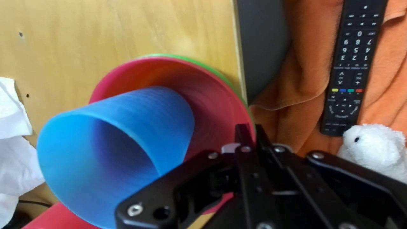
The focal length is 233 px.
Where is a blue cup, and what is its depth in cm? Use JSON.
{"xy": [165, 111], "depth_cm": 16.9}
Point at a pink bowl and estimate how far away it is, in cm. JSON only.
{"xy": [216, 104], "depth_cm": 20.2}
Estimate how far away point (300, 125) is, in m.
0.37
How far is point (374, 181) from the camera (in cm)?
9.9
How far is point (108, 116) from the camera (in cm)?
12.7
